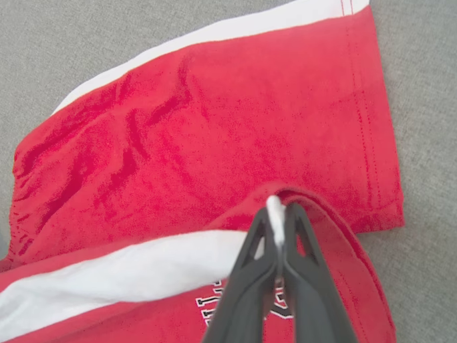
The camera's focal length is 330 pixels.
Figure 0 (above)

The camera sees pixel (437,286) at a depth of 156mm.
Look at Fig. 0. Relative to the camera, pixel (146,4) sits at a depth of 318mm.
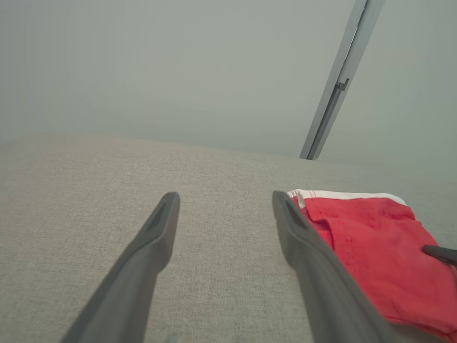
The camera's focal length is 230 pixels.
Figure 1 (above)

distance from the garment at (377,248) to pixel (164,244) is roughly 201mm
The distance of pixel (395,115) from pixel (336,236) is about 723mm.
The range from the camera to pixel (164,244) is 77mm.
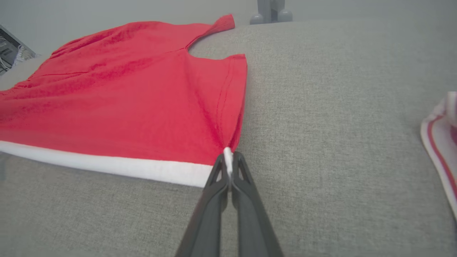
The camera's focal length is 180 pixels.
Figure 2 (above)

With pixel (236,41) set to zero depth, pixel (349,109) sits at -89mm.
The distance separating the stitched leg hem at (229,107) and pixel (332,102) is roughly 92mm.
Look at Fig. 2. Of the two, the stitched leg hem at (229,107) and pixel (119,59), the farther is pixel (119,59).
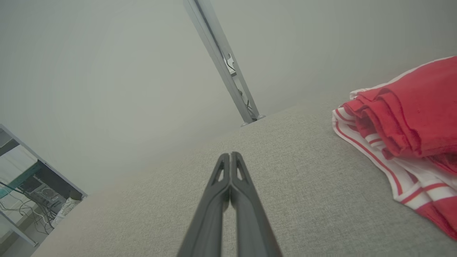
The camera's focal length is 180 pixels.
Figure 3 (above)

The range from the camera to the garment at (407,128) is 152mm.
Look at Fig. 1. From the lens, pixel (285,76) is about 654mm away.
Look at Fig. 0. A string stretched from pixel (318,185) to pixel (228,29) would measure 137mm.
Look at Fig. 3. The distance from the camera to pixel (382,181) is 171mm.
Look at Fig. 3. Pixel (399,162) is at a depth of 165mm.
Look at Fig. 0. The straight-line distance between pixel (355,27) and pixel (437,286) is 163mm.
